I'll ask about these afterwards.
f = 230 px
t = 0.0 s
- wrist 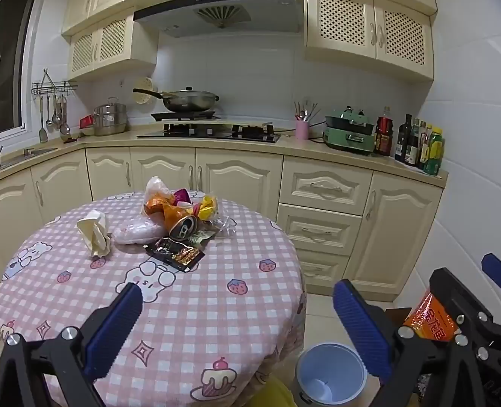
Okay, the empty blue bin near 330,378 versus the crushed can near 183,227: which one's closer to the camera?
crushed can

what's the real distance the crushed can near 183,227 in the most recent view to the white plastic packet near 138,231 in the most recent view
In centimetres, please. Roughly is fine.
8

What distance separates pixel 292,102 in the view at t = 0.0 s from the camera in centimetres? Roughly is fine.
137

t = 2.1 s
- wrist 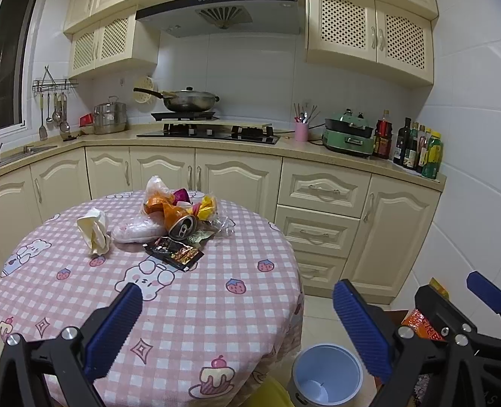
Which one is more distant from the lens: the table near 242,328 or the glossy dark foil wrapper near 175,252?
glossy dark foil wrapper

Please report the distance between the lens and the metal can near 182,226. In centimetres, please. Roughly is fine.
37

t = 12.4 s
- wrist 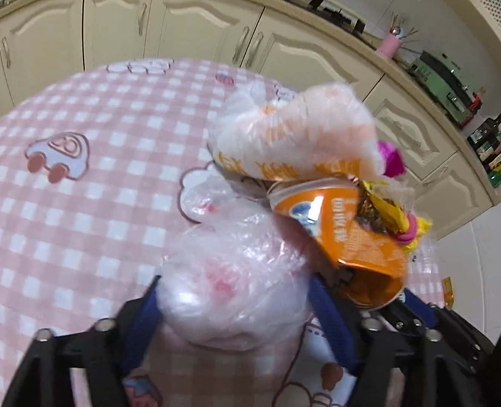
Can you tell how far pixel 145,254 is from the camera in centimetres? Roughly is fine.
12

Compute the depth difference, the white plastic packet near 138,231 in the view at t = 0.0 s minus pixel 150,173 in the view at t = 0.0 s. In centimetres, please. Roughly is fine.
-79

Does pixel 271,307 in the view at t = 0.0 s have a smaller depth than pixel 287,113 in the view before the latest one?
yep

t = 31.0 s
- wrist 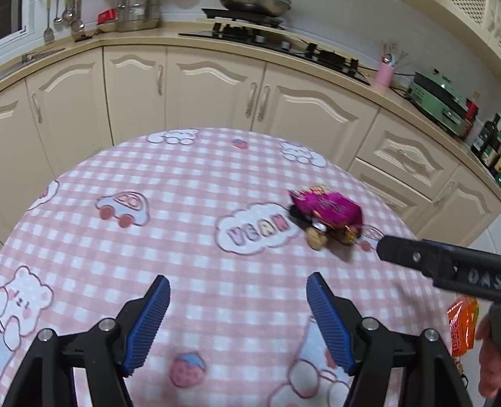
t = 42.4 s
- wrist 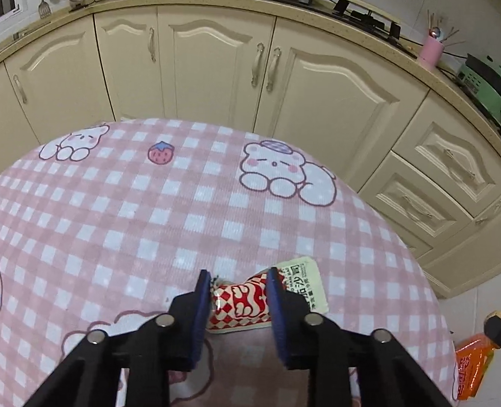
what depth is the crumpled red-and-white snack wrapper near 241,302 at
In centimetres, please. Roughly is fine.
11

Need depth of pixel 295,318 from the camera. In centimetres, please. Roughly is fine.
8

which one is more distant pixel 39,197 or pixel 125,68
pixel 125,68

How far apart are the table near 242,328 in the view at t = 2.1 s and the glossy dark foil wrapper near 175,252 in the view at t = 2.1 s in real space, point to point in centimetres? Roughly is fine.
17

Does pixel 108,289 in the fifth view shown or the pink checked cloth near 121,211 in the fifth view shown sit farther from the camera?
pink checked cloth near 121,211 in the fifth view shown

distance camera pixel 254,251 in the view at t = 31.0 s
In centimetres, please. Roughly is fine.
22

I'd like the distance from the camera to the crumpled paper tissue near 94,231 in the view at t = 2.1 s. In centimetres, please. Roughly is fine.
31

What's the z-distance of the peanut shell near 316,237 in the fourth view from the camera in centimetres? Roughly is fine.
23

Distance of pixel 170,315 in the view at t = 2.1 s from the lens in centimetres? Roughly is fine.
24

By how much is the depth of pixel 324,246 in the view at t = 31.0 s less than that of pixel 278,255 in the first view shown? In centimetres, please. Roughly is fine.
13

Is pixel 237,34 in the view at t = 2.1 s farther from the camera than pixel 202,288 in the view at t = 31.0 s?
yep

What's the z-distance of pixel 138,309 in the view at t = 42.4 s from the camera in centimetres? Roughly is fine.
11

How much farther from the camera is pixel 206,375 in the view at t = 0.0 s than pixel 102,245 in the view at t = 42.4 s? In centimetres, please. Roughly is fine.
5

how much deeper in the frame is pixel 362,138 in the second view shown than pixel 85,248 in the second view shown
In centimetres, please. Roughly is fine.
64

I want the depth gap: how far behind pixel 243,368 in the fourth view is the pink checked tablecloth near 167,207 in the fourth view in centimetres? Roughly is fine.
9

